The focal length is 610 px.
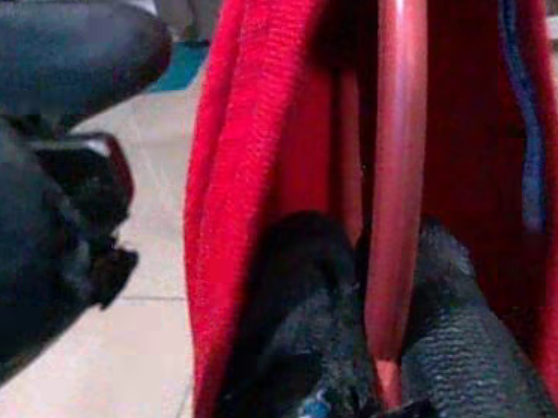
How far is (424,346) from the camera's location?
62 millimetres

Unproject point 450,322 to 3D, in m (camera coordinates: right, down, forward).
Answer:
(0.018, 0.012, 0.063)

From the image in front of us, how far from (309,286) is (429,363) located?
0.050 feet

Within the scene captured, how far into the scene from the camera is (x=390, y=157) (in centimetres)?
6.4

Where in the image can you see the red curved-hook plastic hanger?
(403, 68)

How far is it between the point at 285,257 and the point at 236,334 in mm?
12

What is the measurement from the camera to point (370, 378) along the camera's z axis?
0.061 m

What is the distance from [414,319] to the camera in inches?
2.57

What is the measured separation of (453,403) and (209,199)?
35 mm

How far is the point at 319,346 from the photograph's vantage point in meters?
0.061

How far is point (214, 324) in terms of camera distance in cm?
6.6

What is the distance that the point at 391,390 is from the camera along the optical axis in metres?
0.064

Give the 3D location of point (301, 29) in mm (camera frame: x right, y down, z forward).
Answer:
(3, -20, 68)

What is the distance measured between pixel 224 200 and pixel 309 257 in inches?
0.49

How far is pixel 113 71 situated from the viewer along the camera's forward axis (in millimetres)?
106
